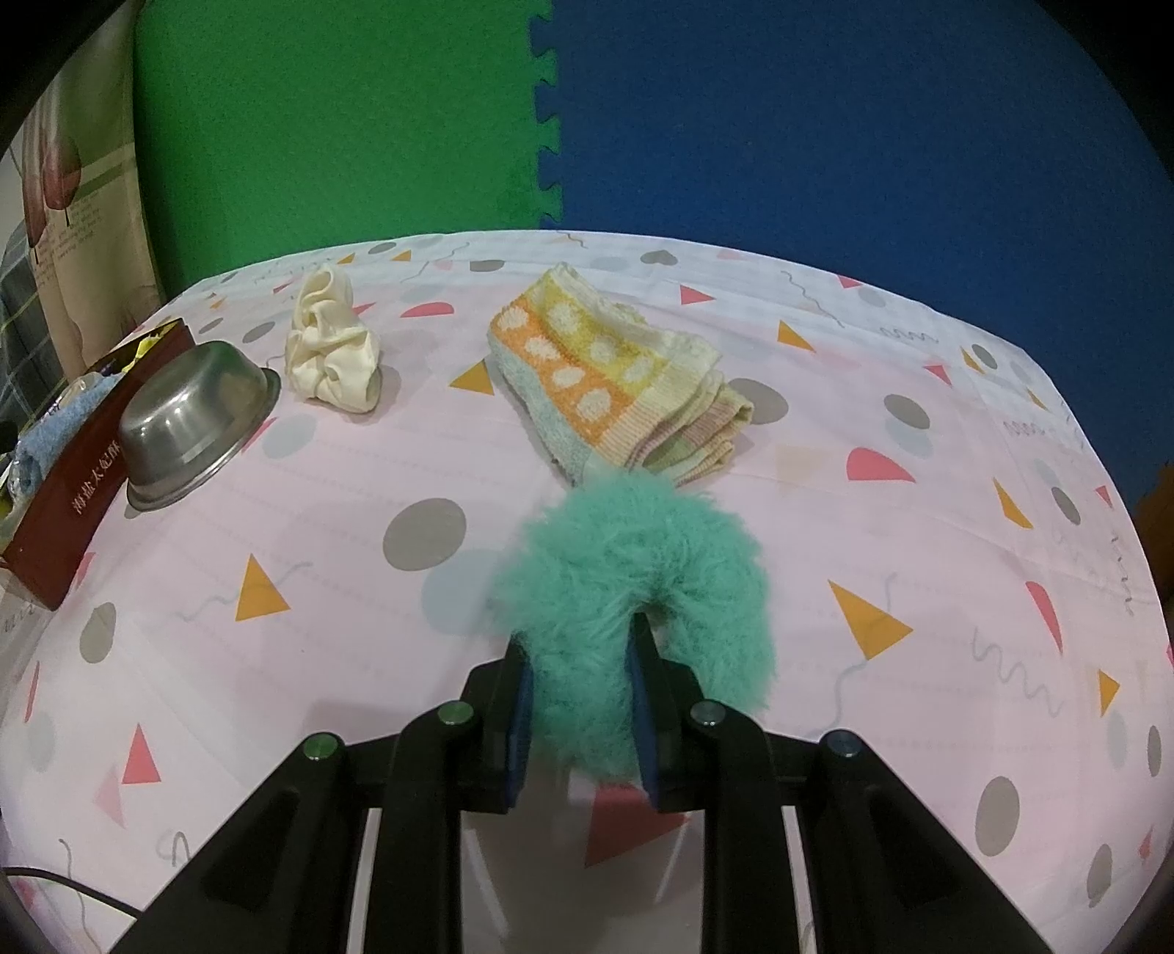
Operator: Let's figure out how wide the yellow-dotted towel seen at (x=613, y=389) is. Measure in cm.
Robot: 6.6 centimeters.
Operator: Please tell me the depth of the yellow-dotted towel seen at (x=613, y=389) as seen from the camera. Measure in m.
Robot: 0.155 meters.
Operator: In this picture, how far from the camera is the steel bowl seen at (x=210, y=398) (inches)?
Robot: 6.9 inches.
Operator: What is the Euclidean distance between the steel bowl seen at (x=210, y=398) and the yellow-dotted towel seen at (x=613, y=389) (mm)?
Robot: 212 millimeters.
